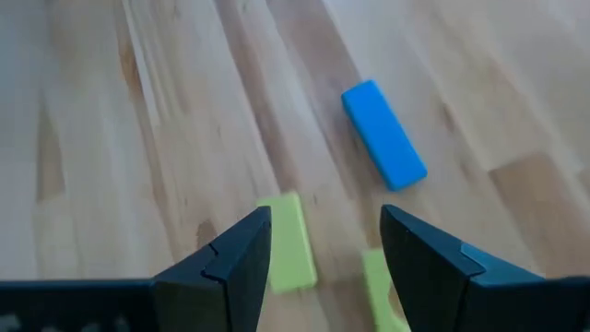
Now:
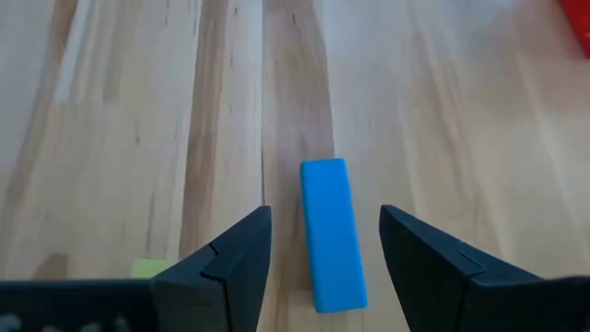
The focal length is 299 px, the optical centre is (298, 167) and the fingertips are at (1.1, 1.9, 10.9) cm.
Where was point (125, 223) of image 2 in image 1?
[236, 188]
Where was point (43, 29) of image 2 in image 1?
[122, 82]
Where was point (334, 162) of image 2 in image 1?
[366, 86]
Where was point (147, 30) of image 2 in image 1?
[189, 50]
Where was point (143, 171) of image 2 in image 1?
[232, 149]
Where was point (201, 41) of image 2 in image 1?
[229, 39]
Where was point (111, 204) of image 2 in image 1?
[221, 178]
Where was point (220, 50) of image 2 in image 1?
[245, 39]
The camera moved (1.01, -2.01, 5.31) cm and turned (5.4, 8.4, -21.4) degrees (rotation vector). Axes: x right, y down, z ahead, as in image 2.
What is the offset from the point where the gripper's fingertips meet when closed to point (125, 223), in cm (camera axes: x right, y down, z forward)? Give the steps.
Match in image 1: (236, 188)
Lens distortion: small
Corrected for the turn = (236, 188) rotated by (-5.4, -8.4, 21.4) degrees = (180, 184)
Disparity in x = 180 - 125 = 55 px
Pixels from centre = 180 - 298 = -118 px
Depth = (focal length * move right - pixels from centre * move ahead) / disparity = (299 * 1.01 - (-118) * 5.31) / 55 = (301.99 - (-626.58)) / 55 = 928.57 / 55 = 16.9 cm
Right of the camera = (x - centre x) * depth / focal length = (125 - 298) * 16.9 / 299 = -9.8 cm
Down from the camera = (y - centre y) * depth / focal length = (223 - 167) * 16.9 / 299 = 3.2 cm
From the fingertips = (right, down, depth) - fingertips = (-9.8, 3.2, 16.9) - (1.1, 1.9, 10.9) = (-10.9, 1.3, 6.0) cm
Between the fingers? no
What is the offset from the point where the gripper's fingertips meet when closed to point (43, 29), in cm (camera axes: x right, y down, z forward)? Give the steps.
Match in image 1: (122, 82)
Lens distortion: small
Corrected for the turn = (122, 82) rotated by (-5.4, -8.4, 21.4) degrees = (108, 35)
Disparity in x = 108 - 43 = 65 px
Pixels from centre = 108 - 298 = -190 px
Depth = (focal length * move right - pixels from centre * move ahead) / disparity = (299 * 1.01 - (-190) * 5.31) / 65 = (301.99 - (-1008.9)) / 65 = 1310.89 / 65 = 20.2 cm
Right of the camera: about -17.4 cm
Down from the camera: about -9.4 cm
From the fingertips = (right, down, depth) - fingertips = (-17.4, -9.4, 20.2) - (1.1, 1.9, 10.9) = (-18.5, -11.3, 9.3) cm
Between the fingers? no
